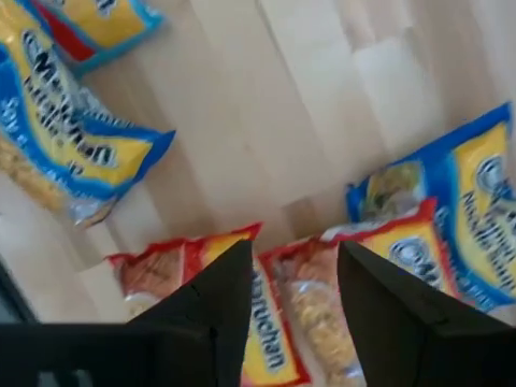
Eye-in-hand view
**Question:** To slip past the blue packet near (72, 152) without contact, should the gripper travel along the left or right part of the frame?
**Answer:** right

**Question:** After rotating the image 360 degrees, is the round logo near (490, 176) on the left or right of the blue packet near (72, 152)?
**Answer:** right

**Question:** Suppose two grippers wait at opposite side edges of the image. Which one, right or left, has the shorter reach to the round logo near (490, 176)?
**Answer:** right

